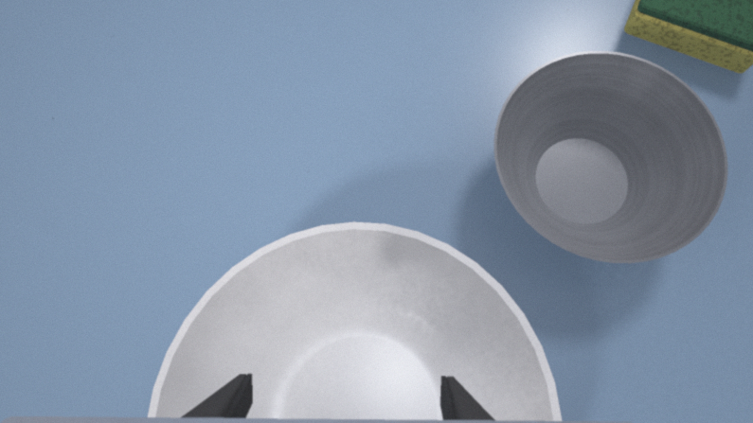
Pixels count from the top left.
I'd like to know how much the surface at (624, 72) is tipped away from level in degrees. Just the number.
59
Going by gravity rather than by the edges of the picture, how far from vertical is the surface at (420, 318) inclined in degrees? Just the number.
57
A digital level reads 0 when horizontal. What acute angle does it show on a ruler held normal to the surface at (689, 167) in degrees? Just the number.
33
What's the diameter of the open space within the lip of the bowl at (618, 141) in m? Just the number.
0.094
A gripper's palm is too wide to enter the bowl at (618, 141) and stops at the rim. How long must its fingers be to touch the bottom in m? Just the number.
0.038
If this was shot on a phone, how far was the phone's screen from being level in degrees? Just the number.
17
